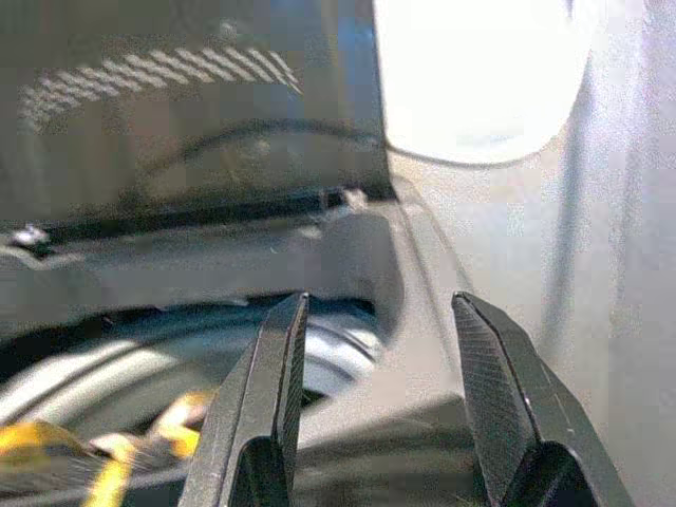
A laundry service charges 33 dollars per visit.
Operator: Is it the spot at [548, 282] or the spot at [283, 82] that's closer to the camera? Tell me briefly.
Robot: The spot at [283, 82], it seems.
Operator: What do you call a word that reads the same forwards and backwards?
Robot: It is called a palindrome.
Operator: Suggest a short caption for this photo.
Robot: Gripper above an open washer
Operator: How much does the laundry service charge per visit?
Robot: 33 dollars
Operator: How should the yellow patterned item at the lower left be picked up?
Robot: Pinch a loose fold gently and lift it slowly so it doesn't snag.
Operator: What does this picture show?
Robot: A two-fingered gripper reaches over what looks like an open top-loading washing machine with a dark raised lid and some yellow patterned fabric at the lower left.
